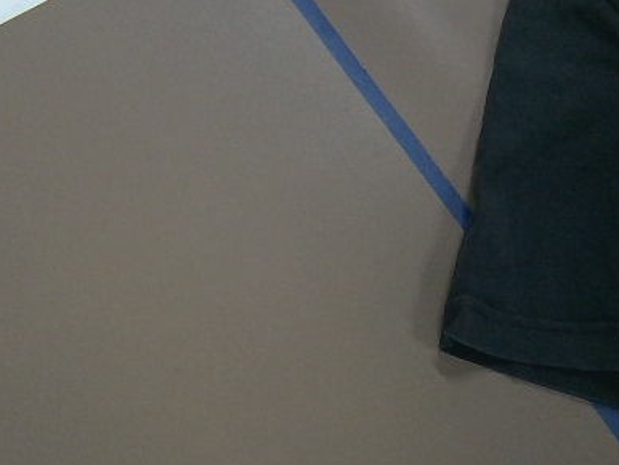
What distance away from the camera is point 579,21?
444mm

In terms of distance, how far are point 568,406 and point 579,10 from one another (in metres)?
0.226

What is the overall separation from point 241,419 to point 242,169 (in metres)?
0.132

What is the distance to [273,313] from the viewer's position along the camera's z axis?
37.7cm

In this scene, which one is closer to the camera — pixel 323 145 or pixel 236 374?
pixel 236 374

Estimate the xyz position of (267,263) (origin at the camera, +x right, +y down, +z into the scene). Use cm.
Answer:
(-2.2, 1.6, 38.5)

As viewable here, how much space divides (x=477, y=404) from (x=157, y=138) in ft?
0.708

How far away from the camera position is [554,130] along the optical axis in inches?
16.63

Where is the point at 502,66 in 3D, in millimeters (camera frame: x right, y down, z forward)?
(108, -92, 431)

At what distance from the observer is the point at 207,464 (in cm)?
35.1

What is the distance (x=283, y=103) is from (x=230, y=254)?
9.0cm

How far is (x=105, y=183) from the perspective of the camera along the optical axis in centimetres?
38.9

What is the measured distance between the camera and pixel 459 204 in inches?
15.99

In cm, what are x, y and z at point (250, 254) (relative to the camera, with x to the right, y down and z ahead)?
(-3.0, 1.1, 38.6)

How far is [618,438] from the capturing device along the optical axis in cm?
37.6

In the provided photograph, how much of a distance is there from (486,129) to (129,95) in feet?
0.641

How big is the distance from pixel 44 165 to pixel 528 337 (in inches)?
10.47

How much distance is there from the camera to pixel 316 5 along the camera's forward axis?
434 mm

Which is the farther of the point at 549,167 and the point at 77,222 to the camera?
the point at 549,167

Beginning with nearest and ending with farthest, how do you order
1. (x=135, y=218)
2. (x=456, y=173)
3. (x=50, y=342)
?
(x=50, y=342) → (x=135, y=218) → (x=456, y=173)

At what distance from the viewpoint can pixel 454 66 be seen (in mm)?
431

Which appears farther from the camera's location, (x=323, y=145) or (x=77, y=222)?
(x=323, y=145)

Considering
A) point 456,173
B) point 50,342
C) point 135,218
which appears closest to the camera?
point 50,342
